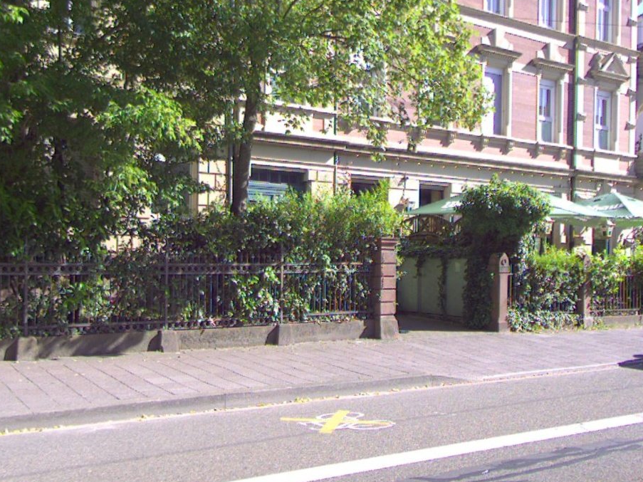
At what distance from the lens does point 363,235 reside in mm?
12184

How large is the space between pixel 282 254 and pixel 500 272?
4912 millimetres

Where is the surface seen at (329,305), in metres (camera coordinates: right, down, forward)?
(0.12, 1.04, 11.97)

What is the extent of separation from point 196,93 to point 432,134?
12.7 meters

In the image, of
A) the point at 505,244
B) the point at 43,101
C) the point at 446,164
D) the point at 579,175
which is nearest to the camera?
the point at 43,101

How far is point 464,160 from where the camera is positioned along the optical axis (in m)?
22.1

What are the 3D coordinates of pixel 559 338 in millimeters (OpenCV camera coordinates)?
(4180, 1668, 12919)

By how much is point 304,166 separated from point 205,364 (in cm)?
1040

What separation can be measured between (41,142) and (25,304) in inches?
85.6

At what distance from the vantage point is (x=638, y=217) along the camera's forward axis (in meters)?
23.6

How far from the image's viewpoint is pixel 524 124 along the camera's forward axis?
23764 millimetres

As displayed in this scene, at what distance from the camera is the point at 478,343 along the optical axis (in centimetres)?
1188

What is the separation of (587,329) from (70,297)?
988 cm

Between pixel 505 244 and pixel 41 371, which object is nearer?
pixel 41 371

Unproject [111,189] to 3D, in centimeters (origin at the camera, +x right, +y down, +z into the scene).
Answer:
(-285, -67, 929)

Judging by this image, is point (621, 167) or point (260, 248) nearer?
point (260, 248)

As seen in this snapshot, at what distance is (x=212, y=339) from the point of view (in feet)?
33.8

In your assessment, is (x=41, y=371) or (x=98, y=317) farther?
(x=98, y=317)

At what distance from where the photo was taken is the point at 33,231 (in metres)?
8.87

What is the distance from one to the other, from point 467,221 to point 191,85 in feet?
21.6

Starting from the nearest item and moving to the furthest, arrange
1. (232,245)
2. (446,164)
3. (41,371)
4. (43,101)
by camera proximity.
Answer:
(41,371), (43,101), (232,245), (446,164)

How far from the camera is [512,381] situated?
917 centimetres

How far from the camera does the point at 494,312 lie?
1383cm
